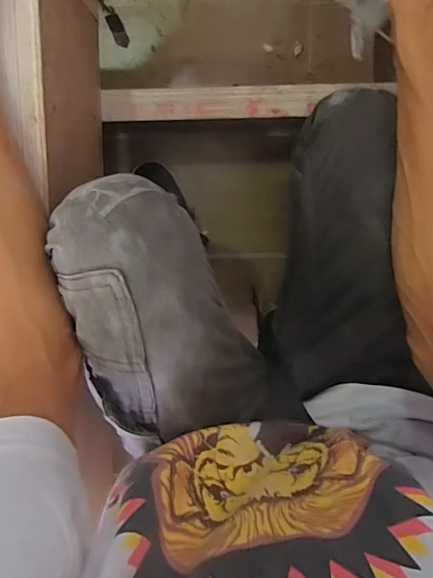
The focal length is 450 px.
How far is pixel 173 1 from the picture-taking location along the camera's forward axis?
65.4 centimetres

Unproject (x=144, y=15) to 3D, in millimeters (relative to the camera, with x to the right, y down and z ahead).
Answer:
(-114, -436, 656)

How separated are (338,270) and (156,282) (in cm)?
23.6

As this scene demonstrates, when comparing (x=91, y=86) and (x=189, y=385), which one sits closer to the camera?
(x=189, y=385)

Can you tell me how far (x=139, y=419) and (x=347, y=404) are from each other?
21.6 cm

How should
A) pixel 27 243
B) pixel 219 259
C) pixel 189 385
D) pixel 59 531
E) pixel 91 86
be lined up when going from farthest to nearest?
pixel 219 259 > pixel 91 86 > pixel 189 385 > pixel 27 243 > pixel 59 531

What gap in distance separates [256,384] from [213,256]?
32.9cm

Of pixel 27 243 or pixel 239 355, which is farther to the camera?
pixel 239 355

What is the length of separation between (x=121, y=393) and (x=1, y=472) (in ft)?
0.317

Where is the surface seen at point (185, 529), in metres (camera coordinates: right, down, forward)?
(-0.020, 0.148, 0.303)

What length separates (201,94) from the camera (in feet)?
1.653

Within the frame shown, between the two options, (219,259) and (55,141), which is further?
(219,259)

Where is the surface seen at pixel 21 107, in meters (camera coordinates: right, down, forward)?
(-0.147, -0.137, 0.315)

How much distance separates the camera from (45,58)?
1.022ft

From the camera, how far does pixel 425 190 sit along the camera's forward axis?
0.367 metres

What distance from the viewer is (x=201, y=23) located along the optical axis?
665 millimetres

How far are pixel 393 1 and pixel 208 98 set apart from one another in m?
0.225

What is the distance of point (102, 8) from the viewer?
64.4cm

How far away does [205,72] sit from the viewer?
68.9 centimetres

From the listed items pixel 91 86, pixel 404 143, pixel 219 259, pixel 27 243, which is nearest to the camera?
pixel 27 243

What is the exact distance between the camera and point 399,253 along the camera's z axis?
15.54 inches

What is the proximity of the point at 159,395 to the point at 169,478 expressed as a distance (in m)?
0.053

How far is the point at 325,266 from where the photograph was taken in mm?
461
